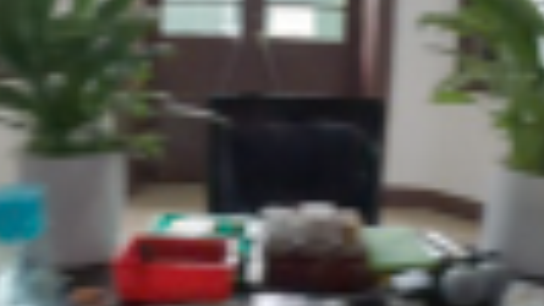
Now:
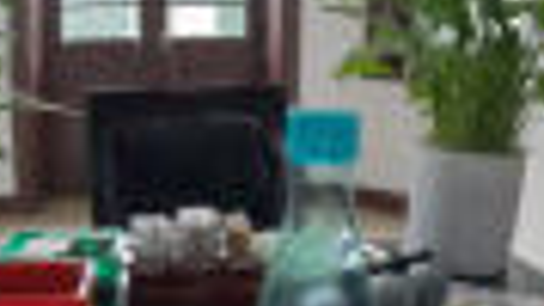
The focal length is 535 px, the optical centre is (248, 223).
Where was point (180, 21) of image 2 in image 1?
[278, 21]
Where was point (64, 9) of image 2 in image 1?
[166, 3]
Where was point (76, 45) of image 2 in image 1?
[177, 39]
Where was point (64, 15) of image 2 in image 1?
[166, 9]
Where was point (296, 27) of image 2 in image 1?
[390, 34]
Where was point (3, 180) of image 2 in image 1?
hidden
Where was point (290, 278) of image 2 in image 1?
moved
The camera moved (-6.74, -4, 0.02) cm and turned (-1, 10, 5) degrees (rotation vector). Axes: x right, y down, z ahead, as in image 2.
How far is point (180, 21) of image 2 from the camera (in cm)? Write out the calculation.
Match in image 1: (278, 21)
Lens distortion: too large to triangulate
Depth by eye ~ 365.8 cm
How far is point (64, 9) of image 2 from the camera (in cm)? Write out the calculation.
Match in image 1: (166, 3)
Lens distortion: too large to triangulate
Depth by eye ~ 351.6 cm
